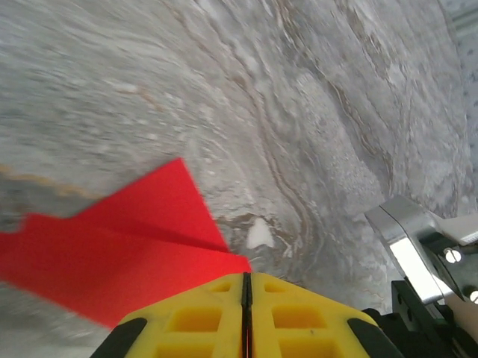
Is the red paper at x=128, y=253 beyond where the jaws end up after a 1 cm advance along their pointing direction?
Yep

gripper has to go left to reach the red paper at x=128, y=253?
Yep

